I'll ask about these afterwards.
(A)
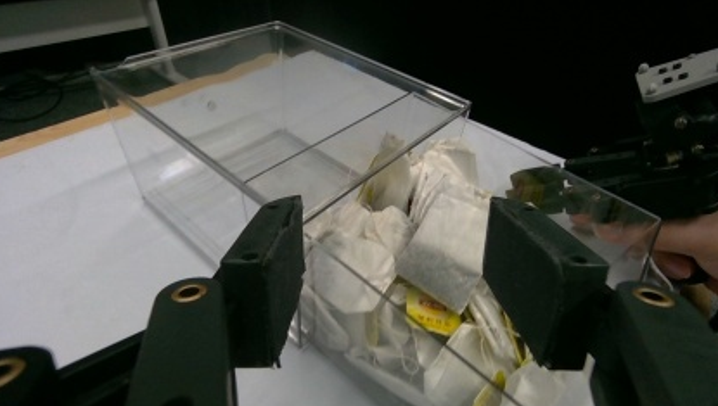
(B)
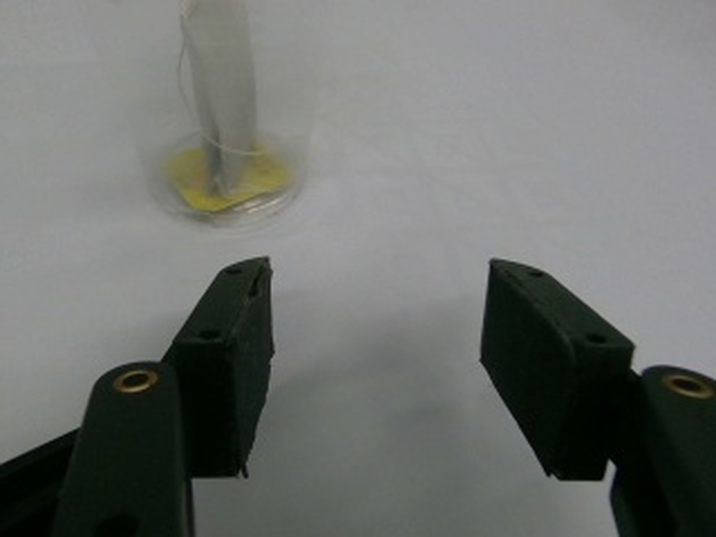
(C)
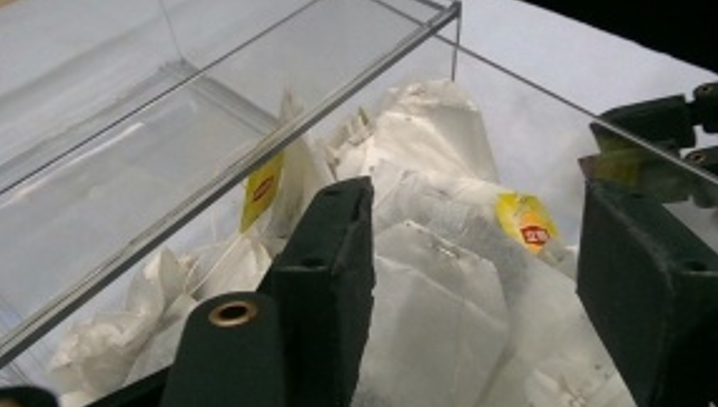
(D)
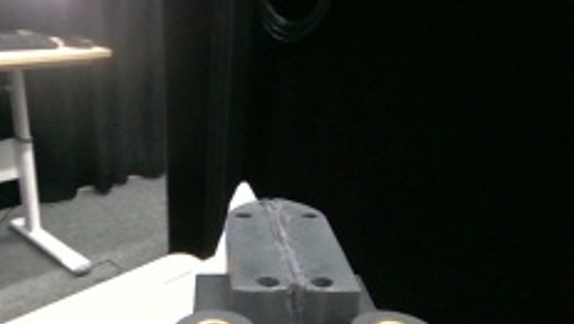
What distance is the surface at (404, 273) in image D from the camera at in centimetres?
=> 139.0
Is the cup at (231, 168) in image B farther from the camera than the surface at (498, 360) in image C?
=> Yes.
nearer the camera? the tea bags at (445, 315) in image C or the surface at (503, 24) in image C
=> tea bags at (445, 315) in image C
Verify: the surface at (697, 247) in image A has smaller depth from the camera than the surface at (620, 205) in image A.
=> No.
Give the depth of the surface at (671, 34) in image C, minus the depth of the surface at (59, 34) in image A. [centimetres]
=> -54.0
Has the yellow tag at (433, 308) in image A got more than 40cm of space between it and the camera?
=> No.
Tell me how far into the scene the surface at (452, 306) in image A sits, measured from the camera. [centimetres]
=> 17.9
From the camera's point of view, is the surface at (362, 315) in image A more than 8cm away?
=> Yes.
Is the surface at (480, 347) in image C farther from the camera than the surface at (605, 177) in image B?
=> No.
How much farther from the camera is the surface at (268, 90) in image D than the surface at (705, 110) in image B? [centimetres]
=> 138.8
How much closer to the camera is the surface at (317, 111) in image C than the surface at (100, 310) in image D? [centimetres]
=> 38.8
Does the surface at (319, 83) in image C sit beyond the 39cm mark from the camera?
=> No.
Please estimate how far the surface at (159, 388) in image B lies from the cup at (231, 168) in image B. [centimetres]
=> 9.4
